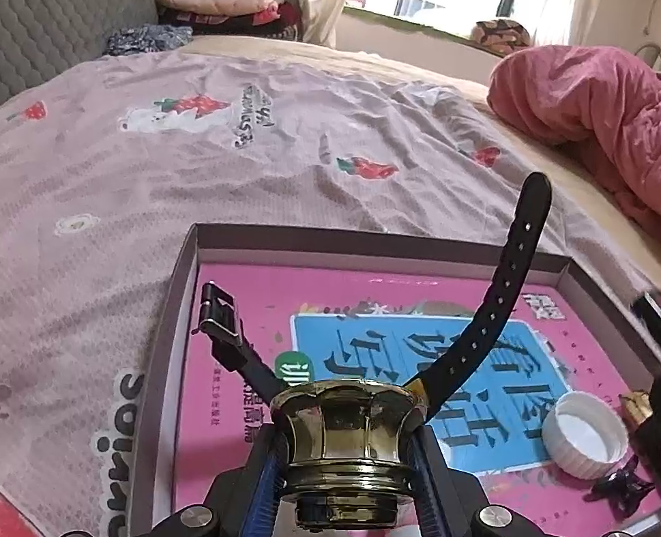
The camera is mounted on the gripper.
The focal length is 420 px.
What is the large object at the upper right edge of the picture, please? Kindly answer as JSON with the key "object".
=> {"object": "bunched-up pink bedding"}
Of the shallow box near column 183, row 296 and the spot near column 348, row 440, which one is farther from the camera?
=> That would be the shallow box.
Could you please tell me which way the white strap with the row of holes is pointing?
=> The strap with the row of holes is actually black, and it points upward and to the right.
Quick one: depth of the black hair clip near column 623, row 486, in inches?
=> Depth: 6.1 inches.
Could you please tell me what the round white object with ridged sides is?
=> It looks like a plastic bottle cap.
